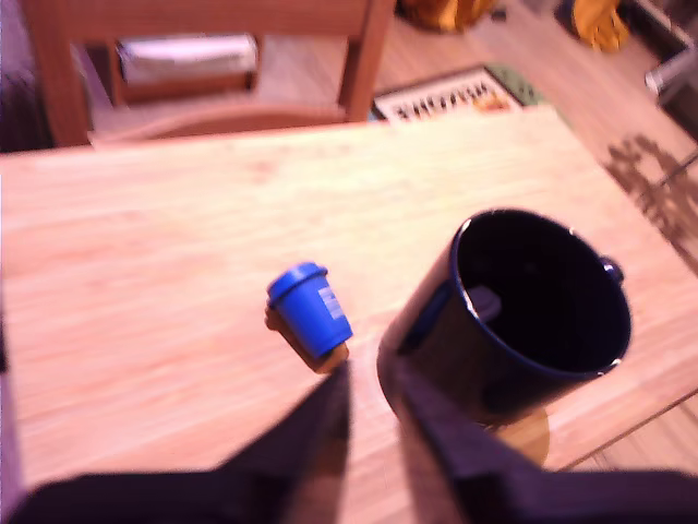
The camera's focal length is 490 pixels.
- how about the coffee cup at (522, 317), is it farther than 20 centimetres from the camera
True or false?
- true
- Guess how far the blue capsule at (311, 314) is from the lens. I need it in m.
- 0.242 metres
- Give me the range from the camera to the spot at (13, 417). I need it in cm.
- 21.4 centimetres
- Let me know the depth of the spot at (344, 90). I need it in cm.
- 56.2 centimetres
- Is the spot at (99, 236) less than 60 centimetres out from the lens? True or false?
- true
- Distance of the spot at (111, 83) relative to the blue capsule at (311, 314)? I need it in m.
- 1.241 metres
